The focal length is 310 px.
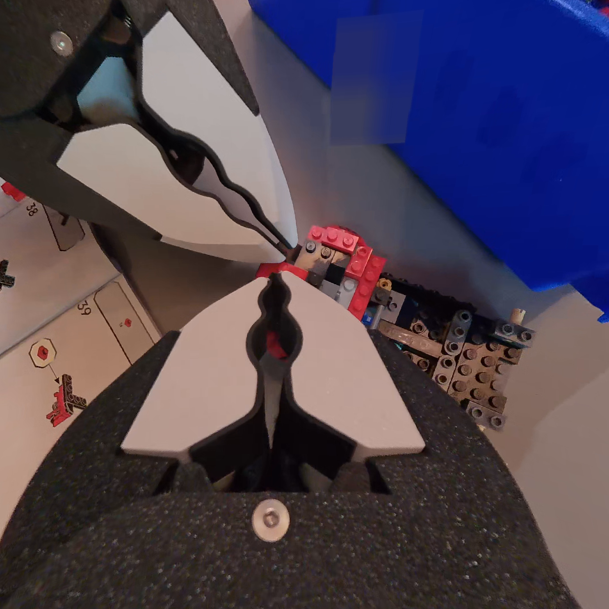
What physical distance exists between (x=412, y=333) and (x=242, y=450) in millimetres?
113

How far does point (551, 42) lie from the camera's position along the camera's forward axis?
0.284ft

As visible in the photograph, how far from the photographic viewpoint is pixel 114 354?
6.54 inches

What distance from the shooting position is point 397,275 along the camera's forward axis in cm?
17.6

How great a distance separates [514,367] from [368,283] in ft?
0.270

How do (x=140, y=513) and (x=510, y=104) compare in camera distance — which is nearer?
(x=140, y=513)

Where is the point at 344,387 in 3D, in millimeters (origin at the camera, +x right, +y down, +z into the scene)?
(9, 20, 78)

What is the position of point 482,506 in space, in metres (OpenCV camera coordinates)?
(0.031, 0.035, 0.058)

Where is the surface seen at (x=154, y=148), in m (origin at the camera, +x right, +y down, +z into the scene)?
(-0.054, -0.056, 0.107)

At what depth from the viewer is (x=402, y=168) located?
0.190 meters

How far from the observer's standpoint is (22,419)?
0.158 meters

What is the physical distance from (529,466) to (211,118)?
201mm

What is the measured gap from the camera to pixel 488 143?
126mm

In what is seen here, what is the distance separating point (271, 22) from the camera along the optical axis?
0.208 m

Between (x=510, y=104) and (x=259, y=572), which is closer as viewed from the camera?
(x=259, y=572)

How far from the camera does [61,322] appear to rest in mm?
170

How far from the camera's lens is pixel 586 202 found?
10.9 cm

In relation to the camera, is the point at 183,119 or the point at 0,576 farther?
the point at 183,119

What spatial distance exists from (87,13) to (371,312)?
0.500 feet

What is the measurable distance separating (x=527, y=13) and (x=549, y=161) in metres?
0.043

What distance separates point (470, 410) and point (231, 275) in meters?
0.135
